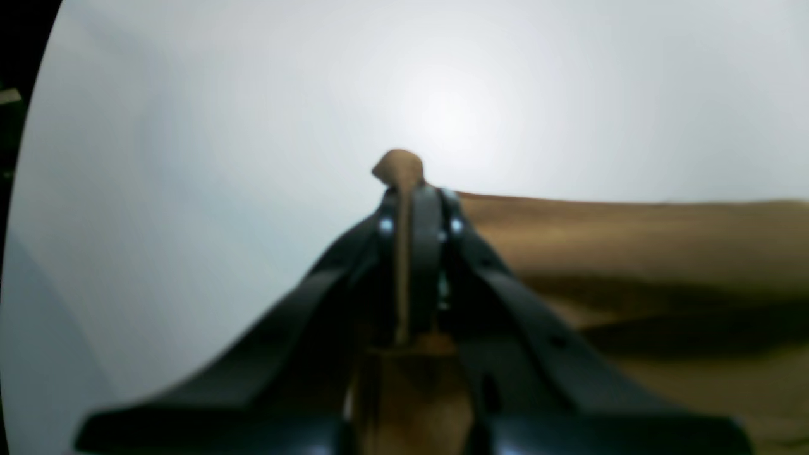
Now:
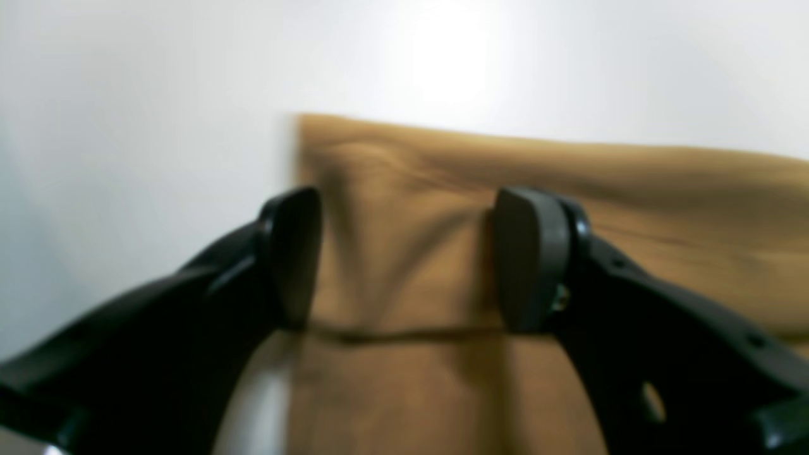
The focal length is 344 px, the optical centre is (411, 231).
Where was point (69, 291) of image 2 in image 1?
out of view
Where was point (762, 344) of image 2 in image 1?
on the gripper
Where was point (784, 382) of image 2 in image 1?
on the gripper
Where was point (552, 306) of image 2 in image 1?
on the gripper
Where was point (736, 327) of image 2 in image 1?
on the gripper
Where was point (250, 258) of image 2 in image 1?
on the gripper
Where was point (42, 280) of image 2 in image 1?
out of view
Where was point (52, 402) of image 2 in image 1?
on the gripper
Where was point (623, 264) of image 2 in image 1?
on the gripper
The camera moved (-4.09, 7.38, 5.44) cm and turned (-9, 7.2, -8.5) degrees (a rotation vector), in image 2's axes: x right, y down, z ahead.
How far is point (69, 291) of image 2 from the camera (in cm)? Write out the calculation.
Same point in image 1: out of view, so can't triangulate
Depth by eye: about 12.2 cm
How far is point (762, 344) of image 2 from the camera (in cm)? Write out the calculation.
Same point in image 1: it moves with the camera, so can't triangulate
Depth by eye: about 5.2 cm
